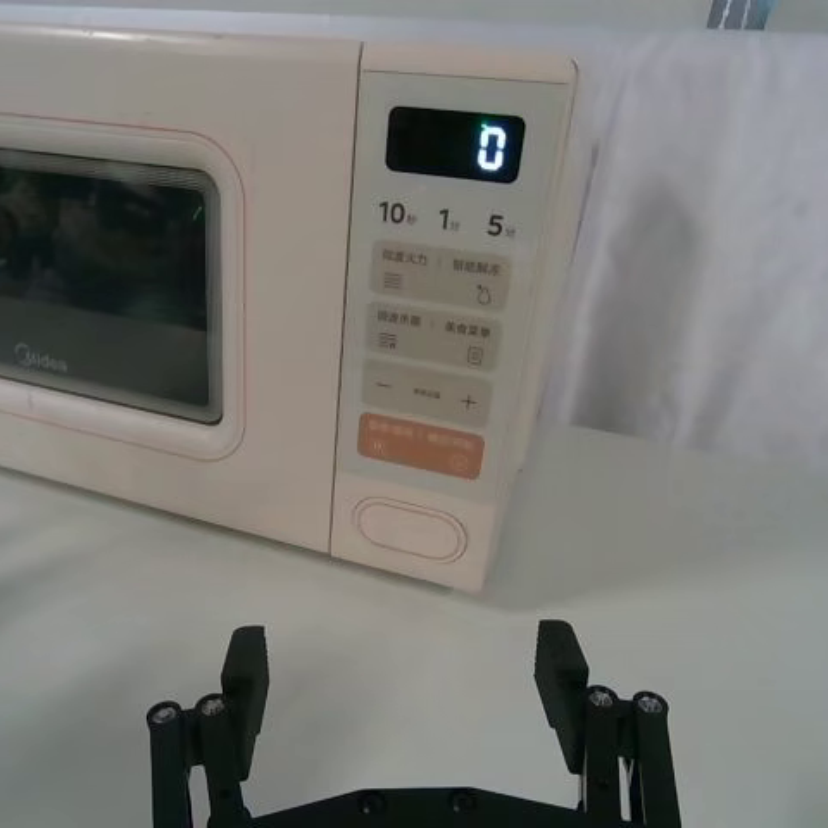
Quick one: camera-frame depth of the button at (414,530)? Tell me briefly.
The depth is 33.3cm.
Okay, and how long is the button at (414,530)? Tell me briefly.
Probably 5.5cm.
